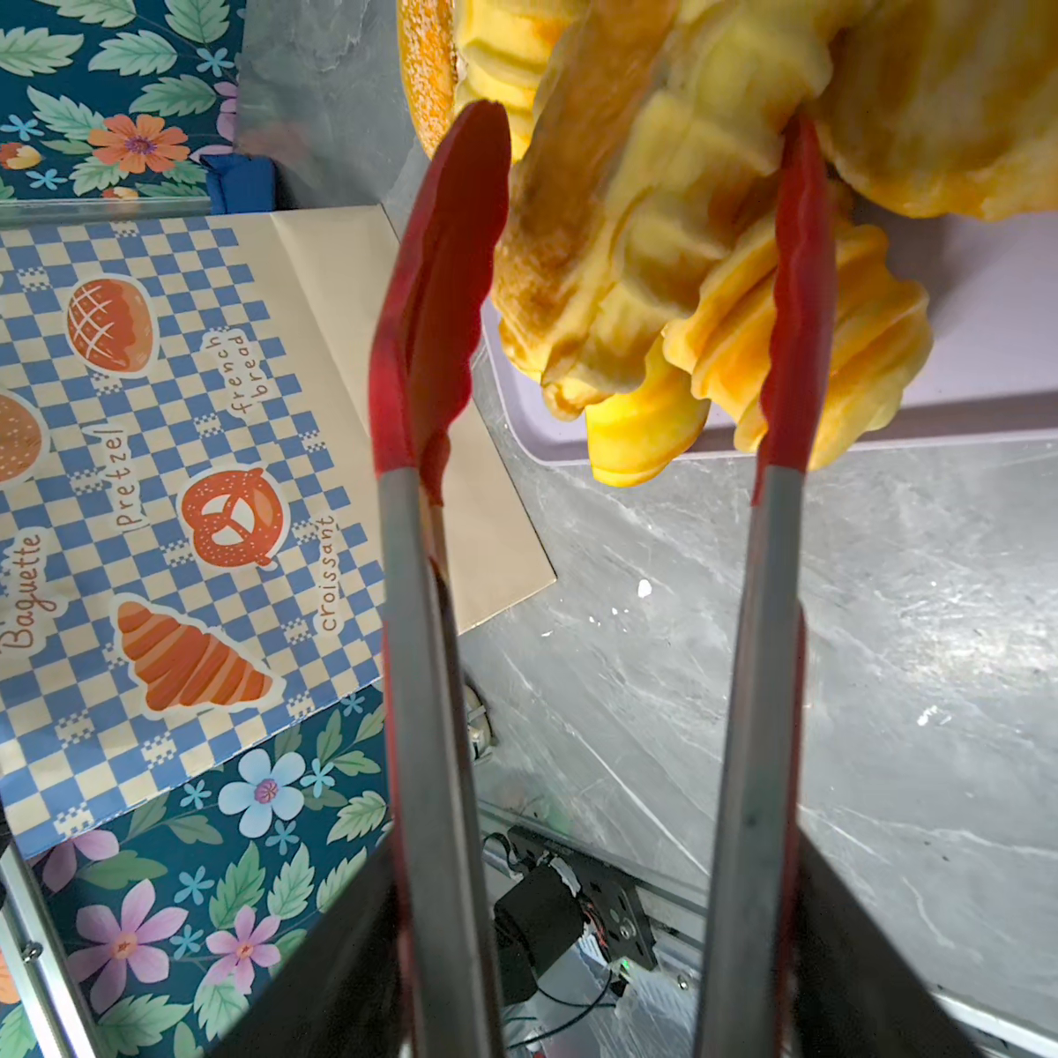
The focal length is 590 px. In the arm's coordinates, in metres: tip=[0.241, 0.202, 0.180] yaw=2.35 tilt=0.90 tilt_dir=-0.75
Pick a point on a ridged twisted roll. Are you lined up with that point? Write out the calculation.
Ridged twisted roll: pixel (641, 239)
Where the gripper would land if lowered vertically: (998, 513)
Error right in the image: about -0.054 m
Error up in the image: about 0.077 m
Image right, in the arm's axes = (cos(yaw), sin(yaw)) = (cos(2.35), sin(2.35)) = (-0.703, 0.711)
Image up, in the arm's axes = (-sin(yaw), cos(yaw)) = (-0.711, -0.703)
Move = error right * image right + error up * image up = -0.054 * (-0.703, 0.711) + 0.077 * (-0.711, -0.703) = (-0.017, -0.093) m
New position = tip + move = (0.241, 0.202) + (-0.017, -0.093) = (0.224, 0.109) m
Length of the move = sqrt((-0.017)^2 + (-0.093)^2) = 0.095 m
Lined up (within 0.02 m)? 0.095 >= 0.02, so no
